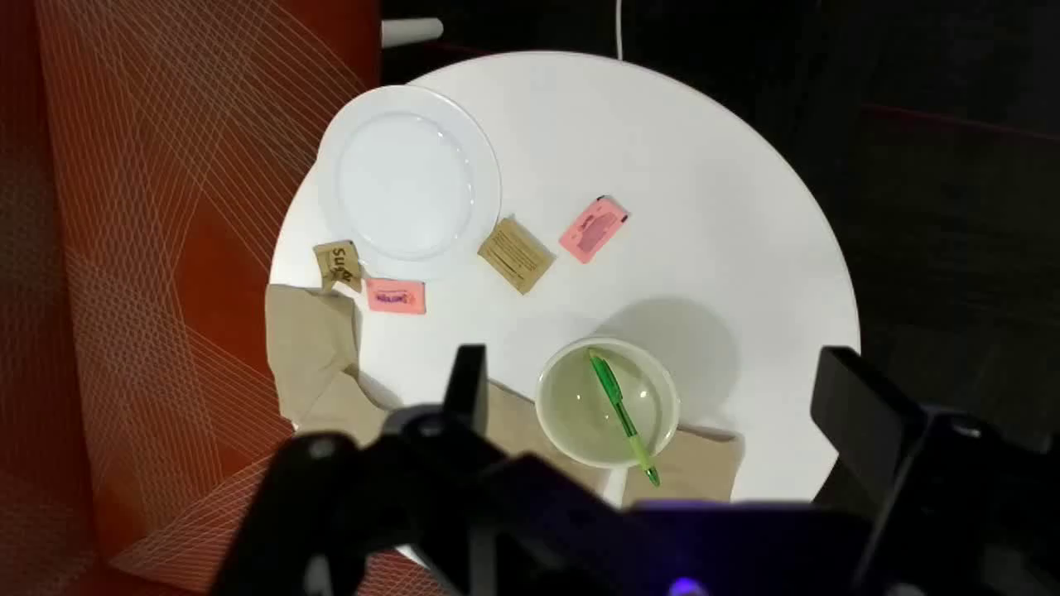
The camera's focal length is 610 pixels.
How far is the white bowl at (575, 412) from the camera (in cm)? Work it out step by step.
Real size ≈ 13.5 cm
Edge pixels: (537, 389), (678, 417)
Apparent size = √((678 − 537)² + (417 − 389)²) = 144 px
Depth = focal length × real size / apparent size = 610 × 13.5 / 144 = 57.2 cm
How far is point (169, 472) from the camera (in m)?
0.96
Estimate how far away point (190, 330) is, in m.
0.87
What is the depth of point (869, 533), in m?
0.08
